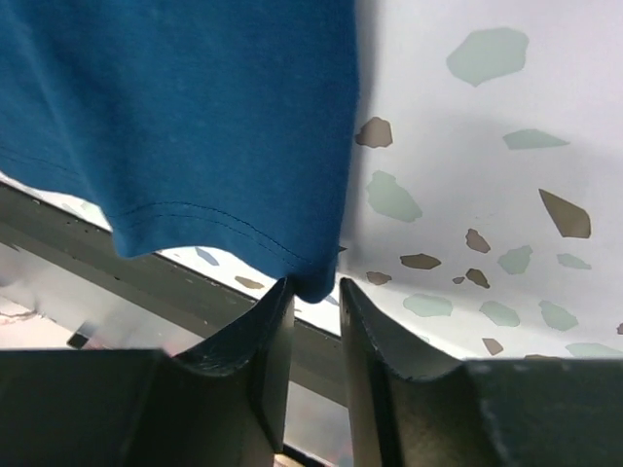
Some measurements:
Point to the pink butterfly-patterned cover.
I can't answer that: there isn't a pink butterfly-patterned cover in the photo.
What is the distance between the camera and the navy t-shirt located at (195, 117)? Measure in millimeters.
The camera is separated from the navy t-shirt located at (195, 117) by 110mm.
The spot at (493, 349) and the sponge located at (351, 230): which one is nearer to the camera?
I can't find the sponge in this picture.
